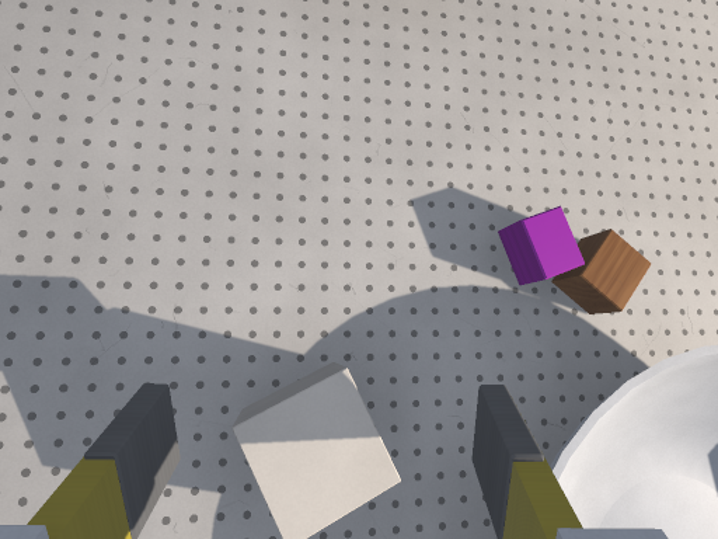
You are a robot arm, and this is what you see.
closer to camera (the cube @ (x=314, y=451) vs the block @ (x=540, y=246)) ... the cube
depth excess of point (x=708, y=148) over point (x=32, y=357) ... 0.06 metres
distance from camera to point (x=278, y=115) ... 0.18 metres
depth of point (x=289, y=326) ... 0.17 metres
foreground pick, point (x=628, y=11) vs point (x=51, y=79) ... point (x=51, y=79)
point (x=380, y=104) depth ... 0.19 metres
